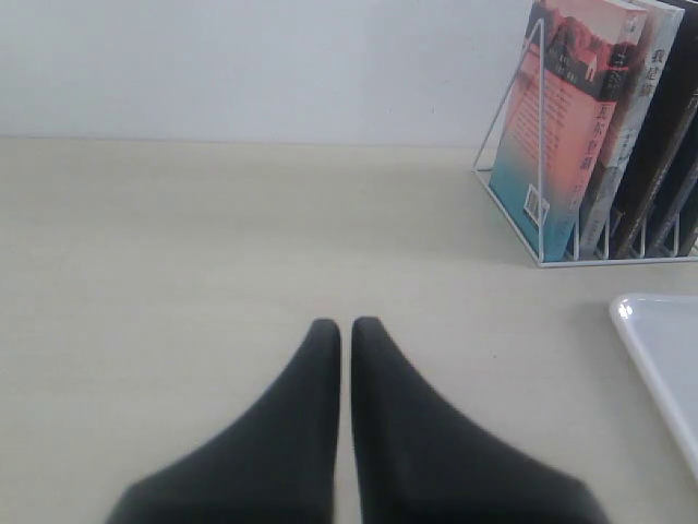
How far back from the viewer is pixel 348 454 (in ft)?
1.041

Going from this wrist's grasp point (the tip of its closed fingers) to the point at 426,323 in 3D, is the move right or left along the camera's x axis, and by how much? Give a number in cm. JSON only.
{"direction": "right", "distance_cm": 6.0}

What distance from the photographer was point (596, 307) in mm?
441

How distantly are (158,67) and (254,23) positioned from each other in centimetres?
12.6

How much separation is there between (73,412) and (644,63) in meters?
0.473

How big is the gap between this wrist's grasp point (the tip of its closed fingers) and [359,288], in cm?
32.6

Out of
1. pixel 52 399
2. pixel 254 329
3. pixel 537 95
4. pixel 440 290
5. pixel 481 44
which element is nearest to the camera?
pixel 52 399

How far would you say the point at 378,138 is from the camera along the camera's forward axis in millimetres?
684

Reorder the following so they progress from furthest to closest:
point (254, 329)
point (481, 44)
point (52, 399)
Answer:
point (481, 44)
point (254, 329)
point (52, 399)

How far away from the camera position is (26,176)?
1.927 ft

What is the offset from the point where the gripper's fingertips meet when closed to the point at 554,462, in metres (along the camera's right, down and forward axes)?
(0.119, 0.099, 0.197)

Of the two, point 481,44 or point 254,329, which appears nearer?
point 254,329

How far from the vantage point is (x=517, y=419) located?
340 millimetres

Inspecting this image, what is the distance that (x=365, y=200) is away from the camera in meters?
0.571

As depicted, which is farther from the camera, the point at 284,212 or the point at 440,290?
the point at 284,212

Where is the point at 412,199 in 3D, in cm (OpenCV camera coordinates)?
(7.1, -4.2, 57.8)

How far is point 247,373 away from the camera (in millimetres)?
366

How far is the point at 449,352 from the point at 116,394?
0.746 feet

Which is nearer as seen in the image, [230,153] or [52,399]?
[52,399]

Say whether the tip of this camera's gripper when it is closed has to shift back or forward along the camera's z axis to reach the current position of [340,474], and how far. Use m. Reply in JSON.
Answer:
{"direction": "forward", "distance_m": 0.188}

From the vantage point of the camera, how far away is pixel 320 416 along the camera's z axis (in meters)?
0.077

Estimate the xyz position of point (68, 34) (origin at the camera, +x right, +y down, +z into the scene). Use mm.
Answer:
(-315, -230, 613)

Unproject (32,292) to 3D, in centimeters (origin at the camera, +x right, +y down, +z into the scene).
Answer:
(-25.0, 4.3, 43.1)

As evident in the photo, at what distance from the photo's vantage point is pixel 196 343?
39.1 cm

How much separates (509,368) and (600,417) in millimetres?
62

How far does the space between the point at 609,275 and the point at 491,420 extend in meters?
0.215

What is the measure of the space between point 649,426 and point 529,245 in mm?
206
